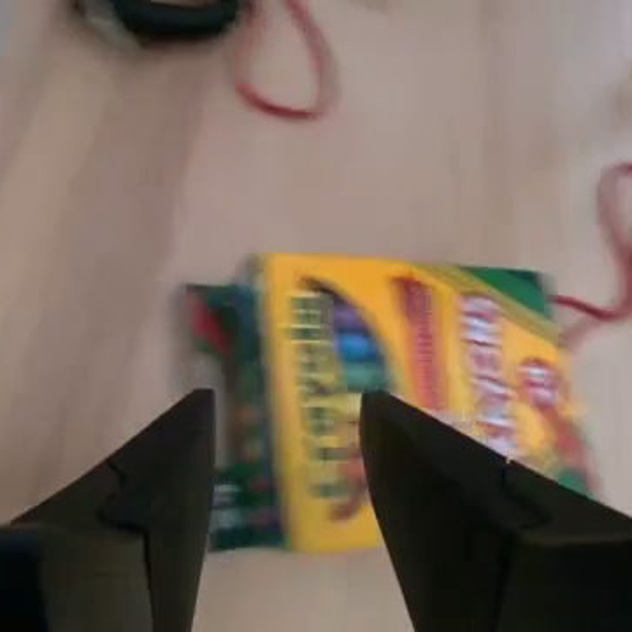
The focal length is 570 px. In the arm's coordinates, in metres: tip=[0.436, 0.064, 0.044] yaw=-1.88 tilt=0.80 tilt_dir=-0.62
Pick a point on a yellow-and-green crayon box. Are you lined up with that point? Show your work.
Yellow-and-green crayon box: at (429, 332)
Going straight down, the gripper lands at: (241, 450)
Offset right in the picture ≈ 0.048 m
Offset up in the picture ≈ 0.032 m
Picture right, in the arm's axes = (cos(yaw), sin(yaw)) = (cos(-1.88), sin(-1.88)) = (-0.304, -0.953)
Picture up, in the arm's axes = (-sin(yaw), cos(yaw)) = (0.953, -0.304)
Move = offset right × picture right + offset up × picture up = 0.048 × (-0.304, -0.953) + 0.032 × (0.953, -0.304) = (0.016, -0.055) m
New position = tip + move = (0.436, 0.064) + (0.016, -0.055) = (0.452, 0.009) m
Length of the move = √(0.016² + (-0.055)²) = 0.057 m
Lined up (within 0.02 m)? 0.057 ≥ 0.02, so no
